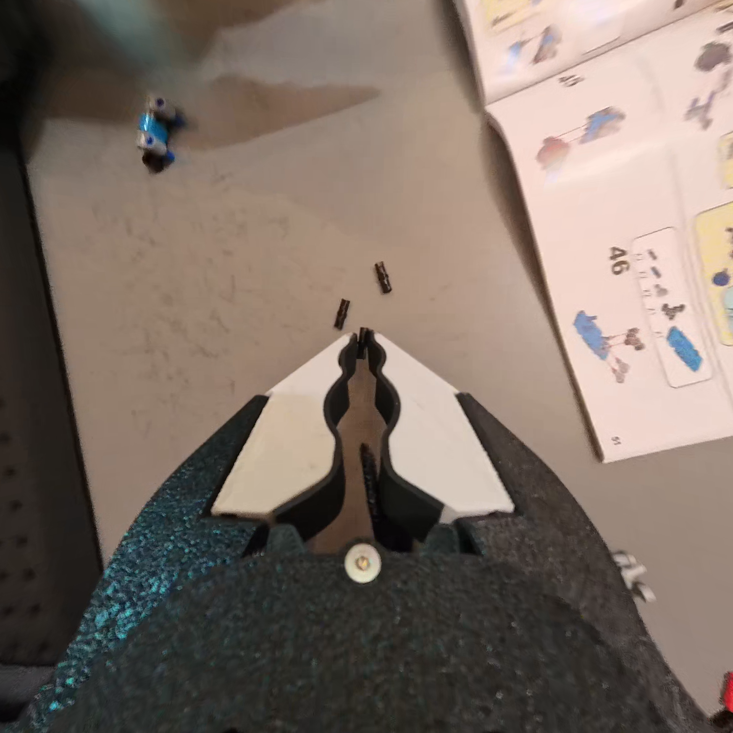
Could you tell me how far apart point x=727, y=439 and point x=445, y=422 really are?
roughly 0.154 m
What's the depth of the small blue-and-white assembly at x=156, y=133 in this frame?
roughly 0.176 m
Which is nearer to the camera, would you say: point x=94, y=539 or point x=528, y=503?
point x=528, y=503
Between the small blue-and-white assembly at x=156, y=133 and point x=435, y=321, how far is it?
roughly 0.191 m
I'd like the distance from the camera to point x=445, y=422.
roughly 0.084 m
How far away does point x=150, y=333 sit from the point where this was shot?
roughly 0.194 m
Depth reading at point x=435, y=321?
roughly 0.162 m
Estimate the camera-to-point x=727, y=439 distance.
roughly 0.140 m
